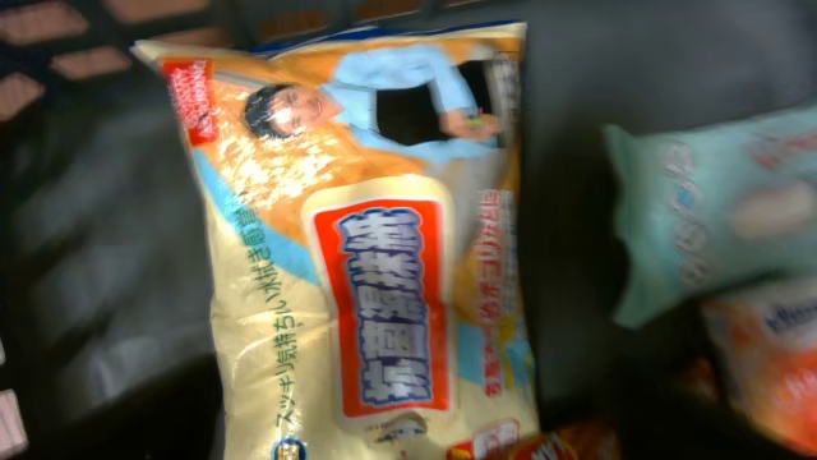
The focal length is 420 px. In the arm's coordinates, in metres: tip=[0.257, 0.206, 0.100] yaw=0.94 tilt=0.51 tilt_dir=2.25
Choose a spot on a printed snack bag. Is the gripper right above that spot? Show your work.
Printed snack bag: pixel (761, 318)
Spot straight below the gripper: (381, 317)
Error right in the image ~ 0.153 m
Error up in the image ~ 0.002 m
Image right, in the arm's axes = (cos(yaw), sin(yaw)) = (cos(0.94), sin(0.94)) = (0.590, 0.808)
Image up, in the arm's axes = (-sin(yaw), cos(yaw)) = (-0.808, 0.590)
Move = error right * image right + error up * image up = 0.153 * (0.590, 0.808) + 0.002 * (-0.808, 0.590) = (0.089, 0.125) m
Goal = tip + move = (0.257, 0.206) + (0.089, 0.125) = (0.346, 0.331) m
Distance to move = sqrt(0.089**2 + 0.125**2) = 0.153 m
Lined up (within 0.02 m)? 0.153 >= 0.02, so no
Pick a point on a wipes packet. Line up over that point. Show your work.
Wipes packet: pixel (716, 217)
Spot straight below the gripper: (381, 317)
Error right in the image ~ 0.133 m
Error up in the image ~ 0.043 m
Image right, in the arm's axes = (cos(yaw), sin(yaw)) = (cos(0.94), sin(0.94)) = (0.590, 0.808)
Image up, in the arm's axes = (-sin(yaw), cos(yaw)) = (-0.808, 0.590)
Move = error right * image right + error up * image up = 0.133 * (0.590, 0.808) + 0.043 * (-0.808, 0.590) = (0.044, 0.133) m
Goal = tip + move = (0.257, 0.206) + (0.044, 0.133) = (0.301, 0.339) m
Distance to move = sqrt(0.044**2 + 0.133**2) = 0.140 m
Already lined up (within 0.02 m)? 0.140 >= 0.02, so no
